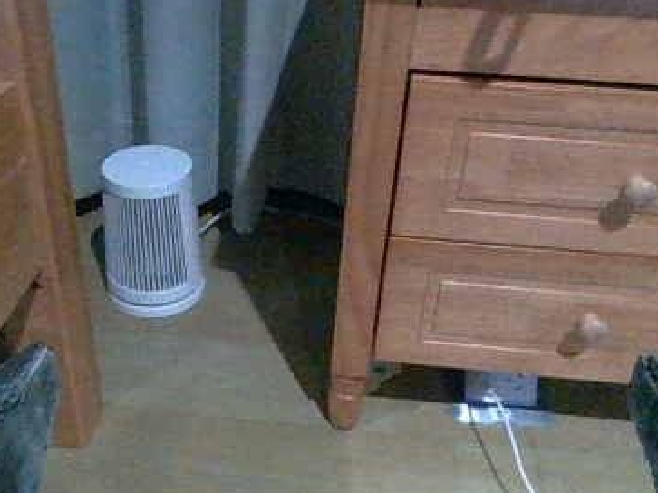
the small white ribbed appliance at (147,231) major axis length: 22.2 cm
the small white ribbed appliance at (147,231) z distance from camera: 87.6 cm
the small white ribbed appliance at (147,231) physical width: 11.4 cm
